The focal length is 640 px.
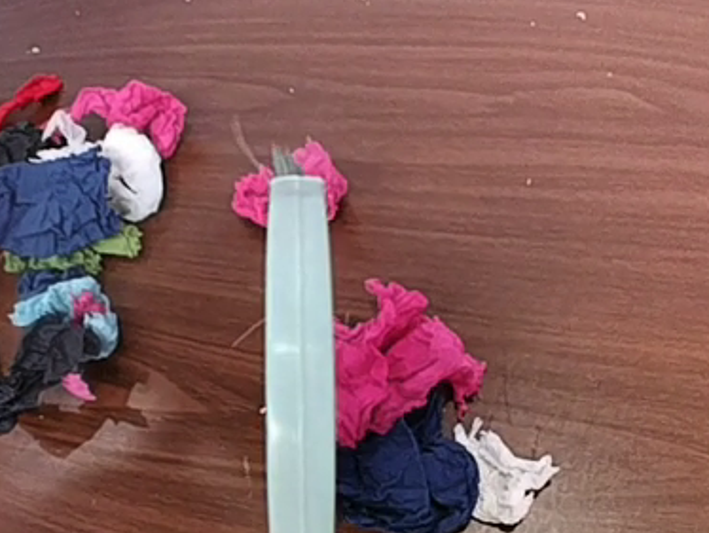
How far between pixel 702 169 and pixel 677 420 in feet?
0.425

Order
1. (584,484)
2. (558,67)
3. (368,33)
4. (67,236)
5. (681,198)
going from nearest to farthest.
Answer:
(584,484), (681,198), (67,236), (558,67), (368,33)

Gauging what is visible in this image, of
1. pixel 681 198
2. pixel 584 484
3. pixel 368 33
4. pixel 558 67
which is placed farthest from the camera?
pixel 368 33

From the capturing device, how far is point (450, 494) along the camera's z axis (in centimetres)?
21.7

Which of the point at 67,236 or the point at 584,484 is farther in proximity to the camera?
the point at 67,236

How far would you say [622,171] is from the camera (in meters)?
0.294

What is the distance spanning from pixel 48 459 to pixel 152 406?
0.061 metres

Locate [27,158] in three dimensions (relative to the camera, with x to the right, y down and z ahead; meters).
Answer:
(-0.192, -0.067, 0.344)

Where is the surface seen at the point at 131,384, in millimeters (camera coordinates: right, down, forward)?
(-104, 55, 284)

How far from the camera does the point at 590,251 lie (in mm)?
275

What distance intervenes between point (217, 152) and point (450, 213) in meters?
0.137

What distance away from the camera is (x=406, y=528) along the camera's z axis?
0.703ft

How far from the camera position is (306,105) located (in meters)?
0.356

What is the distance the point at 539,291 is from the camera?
27.1 centimetres

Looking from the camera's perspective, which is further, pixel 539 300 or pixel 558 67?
pixel 558 67

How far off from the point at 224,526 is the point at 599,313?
0.586ft

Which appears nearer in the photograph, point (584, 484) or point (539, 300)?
point (584, 484)

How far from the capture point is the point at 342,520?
0.235 meters

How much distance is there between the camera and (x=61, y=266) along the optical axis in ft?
1.036

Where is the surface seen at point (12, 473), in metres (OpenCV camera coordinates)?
(-0.165, 0.100, 0.270)

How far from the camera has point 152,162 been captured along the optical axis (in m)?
0.337

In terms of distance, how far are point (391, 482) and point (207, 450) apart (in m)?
0.086
